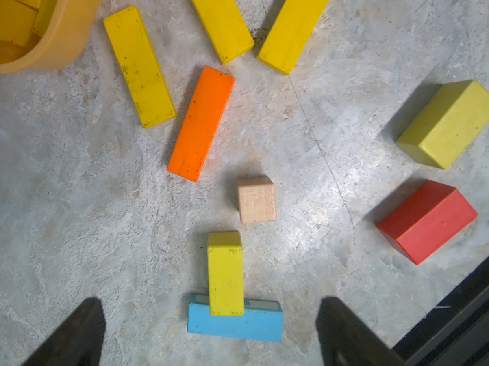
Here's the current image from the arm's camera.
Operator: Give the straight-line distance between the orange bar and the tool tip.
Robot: 15.2 centimetres
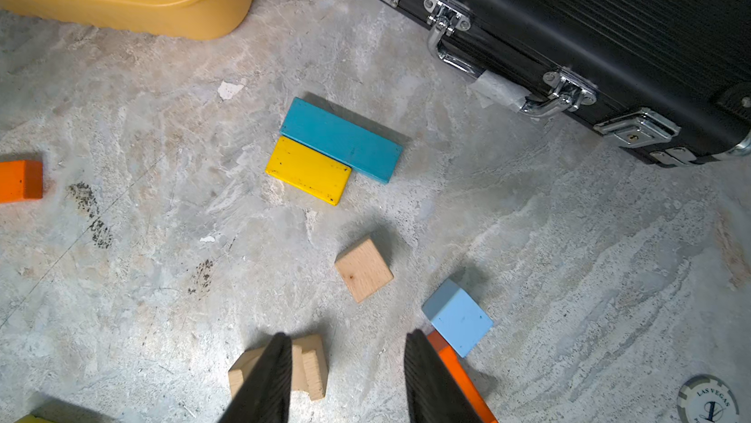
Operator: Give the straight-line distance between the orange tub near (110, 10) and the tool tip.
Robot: 25.1 centimetres
